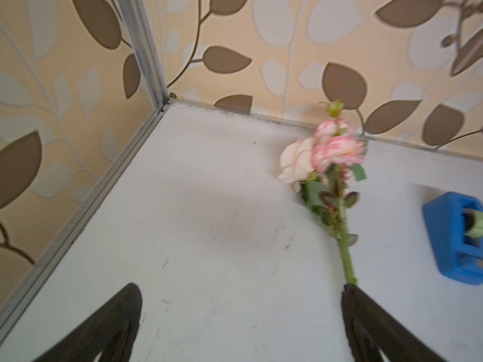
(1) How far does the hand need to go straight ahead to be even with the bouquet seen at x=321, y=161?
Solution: 23.4 centimetres in the pointing direction.
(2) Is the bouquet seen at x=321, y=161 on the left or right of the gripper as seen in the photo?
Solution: Right for the bouquet seen at x=321, y=161.
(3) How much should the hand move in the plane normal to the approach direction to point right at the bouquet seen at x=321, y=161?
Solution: It's 12.7 centimetres right and 3.0 centimetres down in the gripper's frame.
